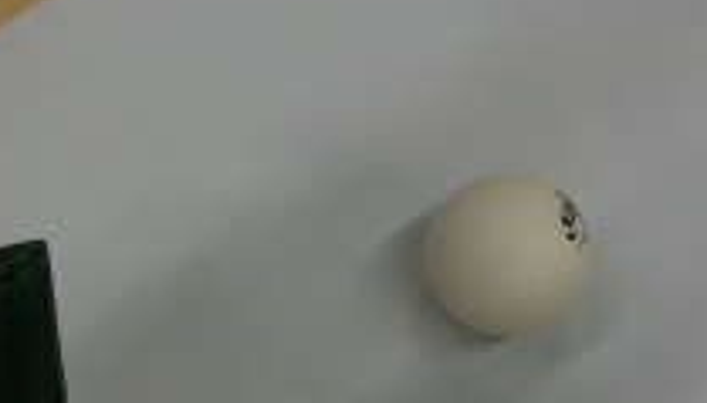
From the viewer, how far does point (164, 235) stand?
0.701 feet

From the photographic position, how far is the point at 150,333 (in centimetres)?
20.0

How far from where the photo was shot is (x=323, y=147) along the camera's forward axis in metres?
0.22

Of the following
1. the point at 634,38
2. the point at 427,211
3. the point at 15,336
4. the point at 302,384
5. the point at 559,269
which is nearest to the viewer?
the point at 15,336

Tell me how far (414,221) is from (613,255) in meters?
0.06

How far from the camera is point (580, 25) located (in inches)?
9.38

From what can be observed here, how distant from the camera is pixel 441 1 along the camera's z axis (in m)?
0.25

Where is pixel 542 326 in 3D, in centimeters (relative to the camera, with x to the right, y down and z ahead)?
(4.5, 3.0, 17.5)

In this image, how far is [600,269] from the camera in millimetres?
200

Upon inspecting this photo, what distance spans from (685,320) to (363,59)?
4.82 inches

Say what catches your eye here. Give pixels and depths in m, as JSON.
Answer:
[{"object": "ball", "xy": [569, 225], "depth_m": 0.168}]

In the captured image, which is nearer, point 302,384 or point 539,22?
point 302,384

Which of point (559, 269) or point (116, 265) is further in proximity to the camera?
point (116, 265)

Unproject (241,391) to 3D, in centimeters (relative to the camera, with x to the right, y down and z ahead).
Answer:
(-3.0, 5.0, 19.1)

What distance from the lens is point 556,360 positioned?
18.9 centimetres

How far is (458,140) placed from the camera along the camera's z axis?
8.72 inches

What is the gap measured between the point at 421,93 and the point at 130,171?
92 mm

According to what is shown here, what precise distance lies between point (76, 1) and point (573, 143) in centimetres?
17.4
